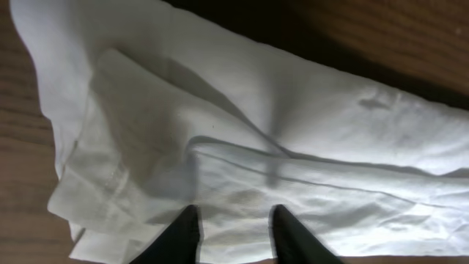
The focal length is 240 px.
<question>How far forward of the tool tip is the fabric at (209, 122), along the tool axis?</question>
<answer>~0.8 cm</answer>
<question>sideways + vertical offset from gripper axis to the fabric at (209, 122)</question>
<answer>0.9 cm left and 3.8 cm up</answer>
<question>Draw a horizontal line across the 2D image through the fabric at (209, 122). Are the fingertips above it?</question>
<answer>no</answer>
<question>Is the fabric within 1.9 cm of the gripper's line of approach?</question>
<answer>no</answer>
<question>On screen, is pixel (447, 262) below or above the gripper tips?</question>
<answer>below</answer>
